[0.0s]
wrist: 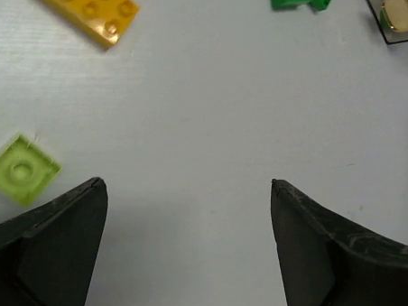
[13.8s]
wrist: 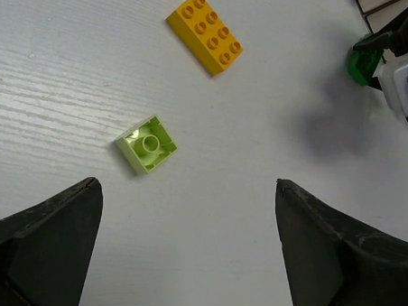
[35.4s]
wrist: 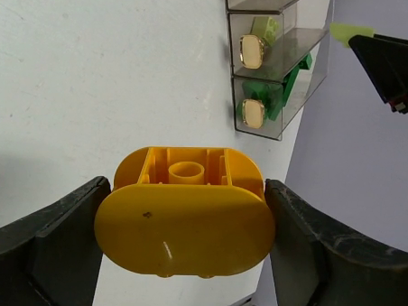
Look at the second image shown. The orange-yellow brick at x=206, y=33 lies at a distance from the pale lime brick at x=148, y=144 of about 10.7 centimetres.
